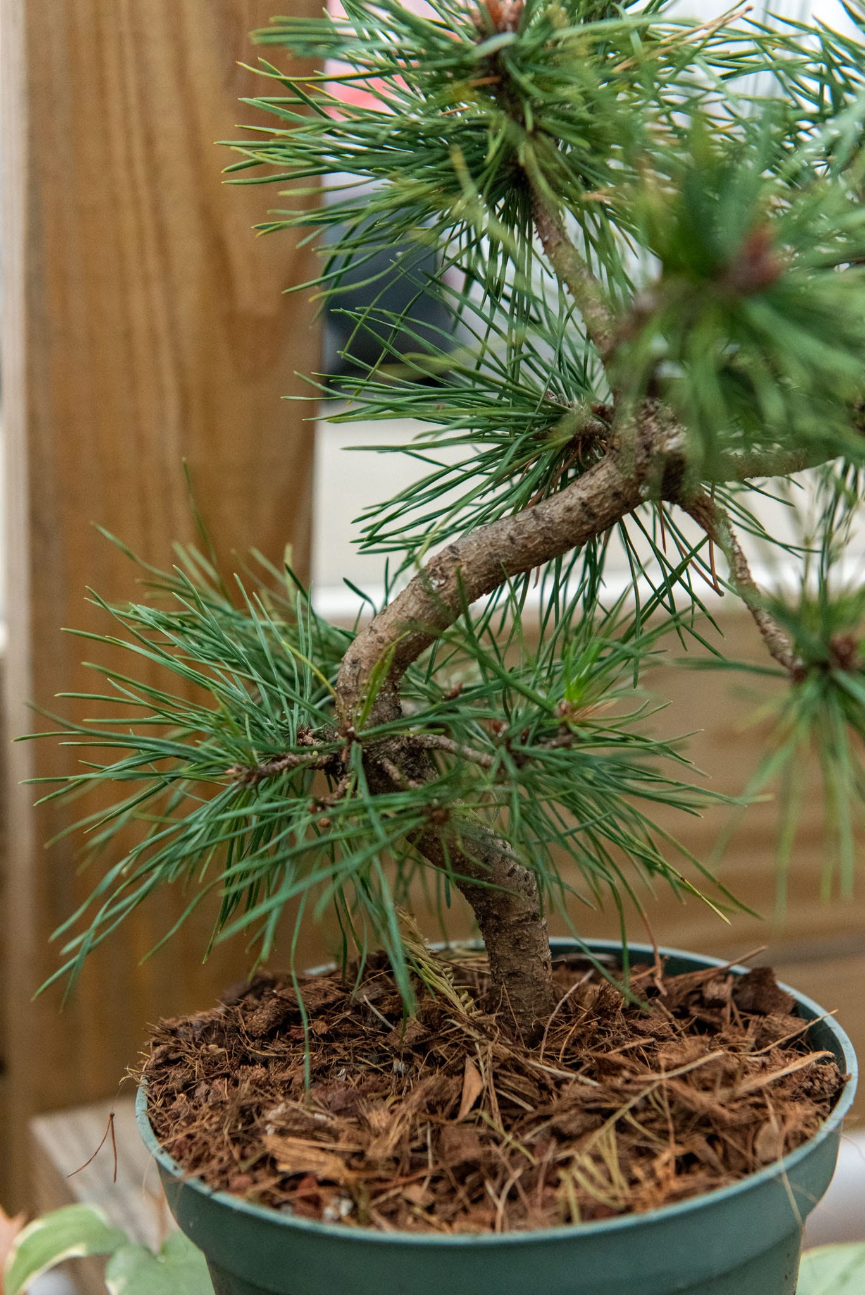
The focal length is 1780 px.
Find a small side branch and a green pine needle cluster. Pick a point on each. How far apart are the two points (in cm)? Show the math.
Small side branch: pixel (573, 272), depth: about 35.8 cm
Green pine needle cluster: pixel (354, 840), depth: about 39.4 cm
Gap across the image: about 12.7 cm
Depth gap = 39.4 - 35.8 = 3.6 cm
Total distance = sqrt(gap across the image^2 + depth gap^2) = sqrt(12.7^2 + 3.6^2) = 13.2 cm
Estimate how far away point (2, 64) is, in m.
0.520
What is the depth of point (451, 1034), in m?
0.393
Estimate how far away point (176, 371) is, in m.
0.552
